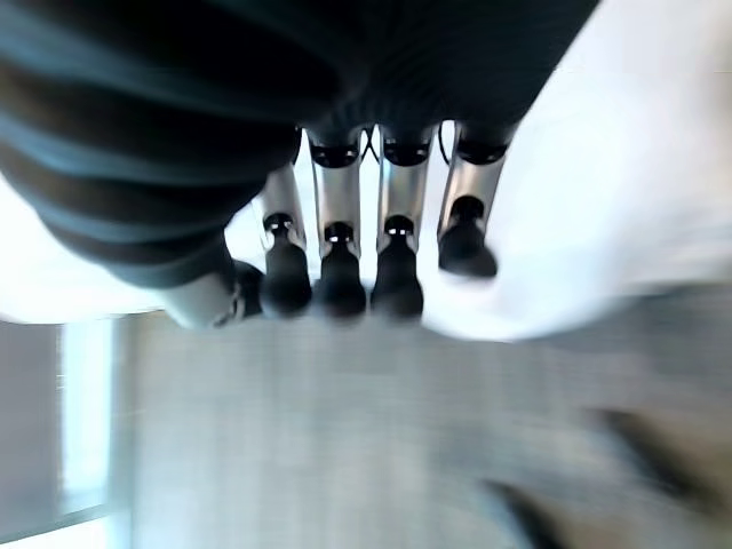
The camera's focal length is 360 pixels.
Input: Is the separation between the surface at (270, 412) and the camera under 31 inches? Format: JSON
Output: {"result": false}
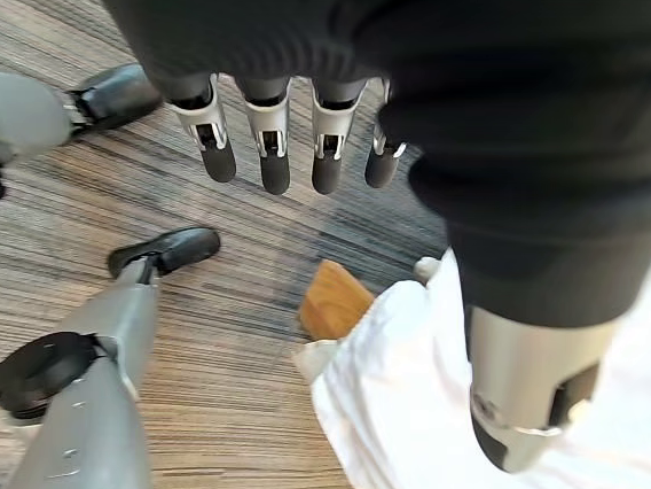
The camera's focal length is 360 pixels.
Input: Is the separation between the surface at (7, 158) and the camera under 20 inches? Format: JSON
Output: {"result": true}
